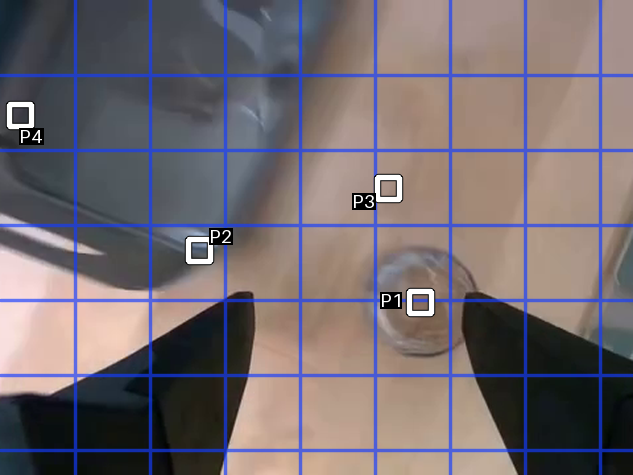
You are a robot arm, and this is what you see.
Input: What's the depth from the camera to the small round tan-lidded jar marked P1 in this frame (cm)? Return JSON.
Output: {"estimate_cm": 20.0}
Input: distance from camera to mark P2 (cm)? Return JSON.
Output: {"estimate_cm": 20.0}
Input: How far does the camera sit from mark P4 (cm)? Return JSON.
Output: {"estimate_cm": 20.2}
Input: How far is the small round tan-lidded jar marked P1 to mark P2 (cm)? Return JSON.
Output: {"estimate_cm": 10.6}
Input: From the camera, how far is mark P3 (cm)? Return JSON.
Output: {"estimate_cm": 20.3}
